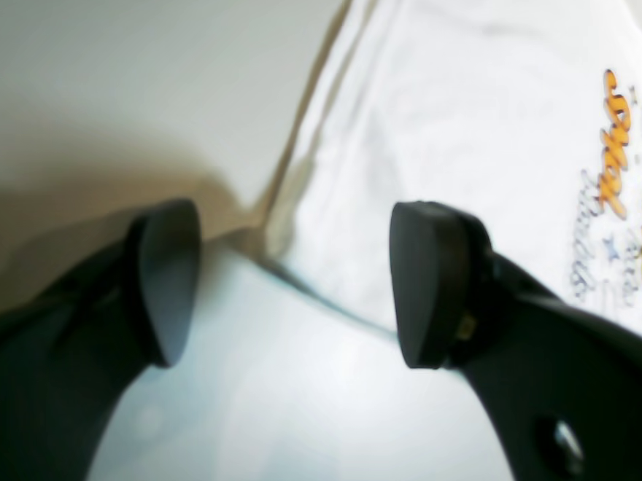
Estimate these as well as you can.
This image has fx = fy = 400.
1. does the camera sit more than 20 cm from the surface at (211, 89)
no
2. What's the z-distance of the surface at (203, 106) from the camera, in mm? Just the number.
133
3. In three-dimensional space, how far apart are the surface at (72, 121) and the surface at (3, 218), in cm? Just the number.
3.2
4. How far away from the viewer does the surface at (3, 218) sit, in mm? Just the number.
97
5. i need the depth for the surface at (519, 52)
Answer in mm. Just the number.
287
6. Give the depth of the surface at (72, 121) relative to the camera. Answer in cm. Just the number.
10.9
